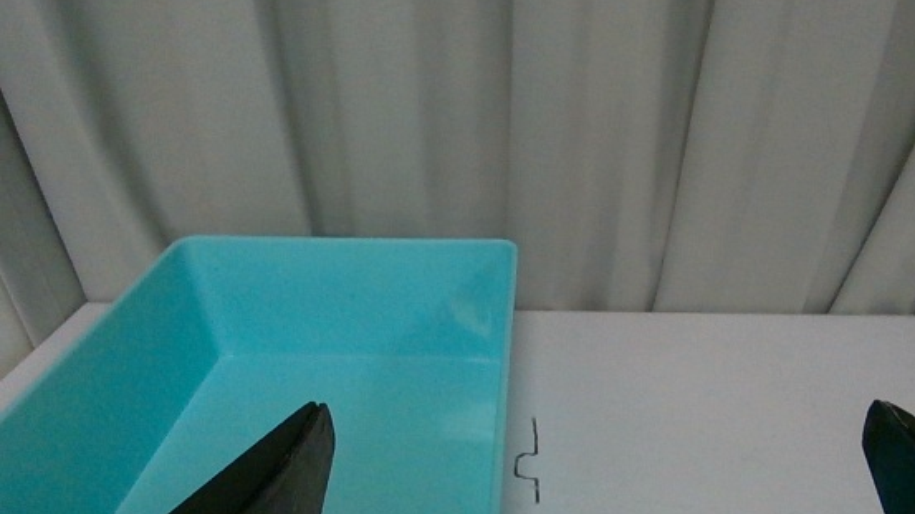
### From the jaws, how far left or right is the bin at (331,248)? Tell me briefly.
Maybe 14.7 centimetres to the left.

### How much more forward travel do the fingers need to be level with the bin at (331,248)? Tell me briefly.
33.3 centimetres more.

